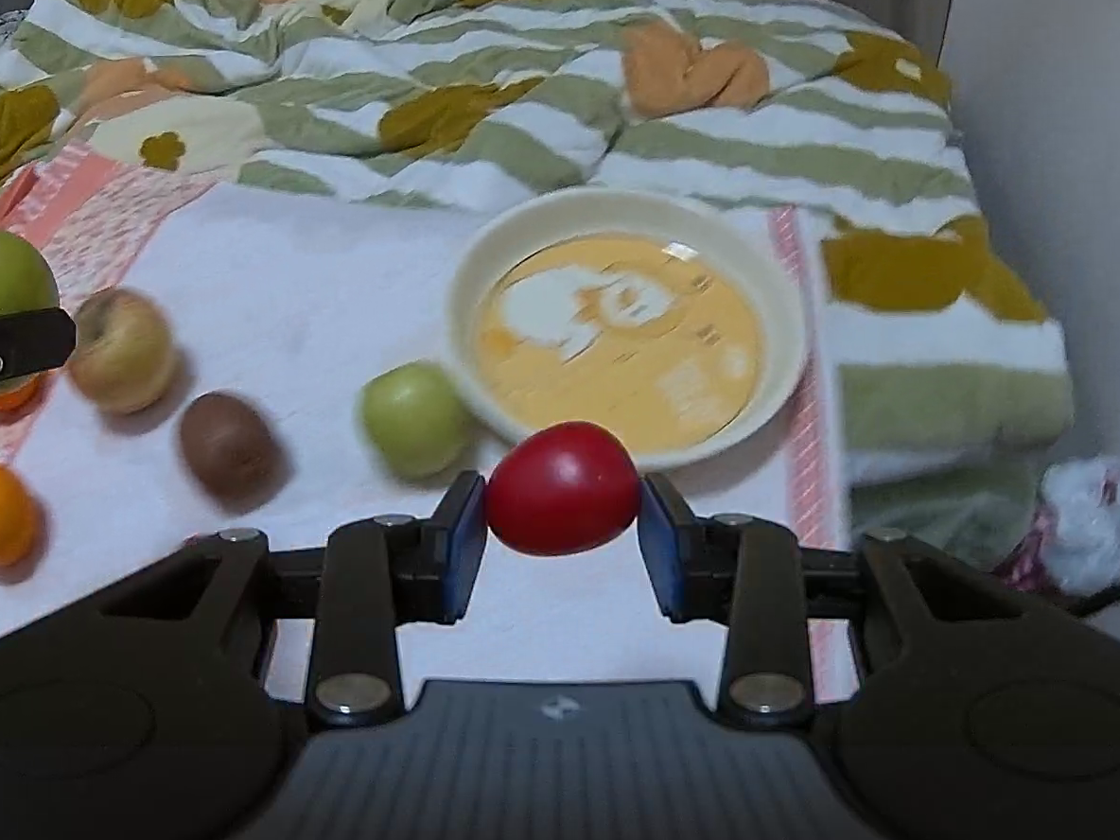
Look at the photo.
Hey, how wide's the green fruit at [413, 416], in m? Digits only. 0.046
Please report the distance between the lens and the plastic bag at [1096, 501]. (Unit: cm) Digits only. 58.9
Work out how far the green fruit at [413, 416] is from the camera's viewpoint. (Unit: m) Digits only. 0.322
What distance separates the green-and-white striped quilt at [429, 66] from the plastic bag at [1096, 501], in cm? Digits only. 103.5
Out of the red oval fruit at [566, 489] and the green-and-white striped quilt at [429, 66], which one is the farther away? green-and-white striped quilt
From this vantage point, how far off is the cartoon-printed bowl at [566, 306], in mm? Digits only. 418
